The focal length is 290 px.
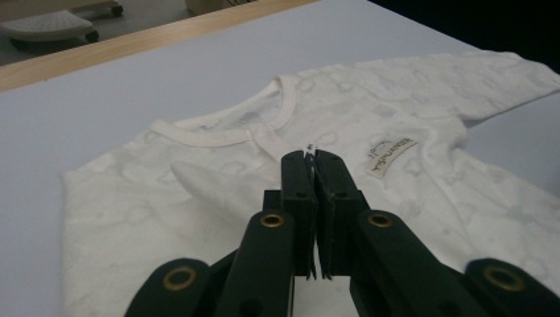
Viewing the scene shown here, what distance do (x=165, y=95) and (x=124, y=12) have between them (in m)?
1.912

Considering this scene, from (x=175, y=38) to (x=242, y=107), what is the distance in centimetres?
19.3

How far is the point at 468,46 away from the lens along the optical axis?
12.81 inches

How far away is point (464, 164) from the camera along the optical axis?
0.656 ft

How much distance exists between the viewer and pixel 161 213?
0.554 feet

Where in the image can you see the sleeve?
(198, 181)

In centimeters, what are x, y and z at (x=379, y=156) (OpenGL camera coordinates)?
(6.8, 0.1, -19.7)

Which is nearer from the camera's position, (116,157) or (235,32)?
(116,157)

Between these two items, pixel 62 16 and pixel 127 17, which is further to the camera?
pixel 127 17

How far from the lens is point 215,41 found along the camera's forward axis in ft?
1.025

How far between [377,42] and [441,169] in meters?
0.186

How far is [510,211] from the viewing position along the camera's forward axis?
174 millimetres

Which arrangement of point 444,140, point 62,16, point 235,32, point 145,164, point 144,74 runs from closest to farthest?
point 145,164, point 444,140, point 144,74, point 235,32, point 62,16

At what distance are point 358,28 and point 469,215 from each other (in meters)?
0.259

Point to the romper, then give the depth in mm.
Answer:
(408, 119), 232 mm

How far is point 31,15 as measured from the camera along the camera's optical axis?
3.419 ft

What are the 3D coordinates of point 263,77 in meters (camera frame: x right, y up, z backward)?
(-0.016, 0.076, -0.268)

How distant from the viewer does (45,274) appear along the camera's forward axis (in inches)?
5.71

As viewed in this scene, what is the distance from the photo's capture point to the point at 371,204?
0.174 meters
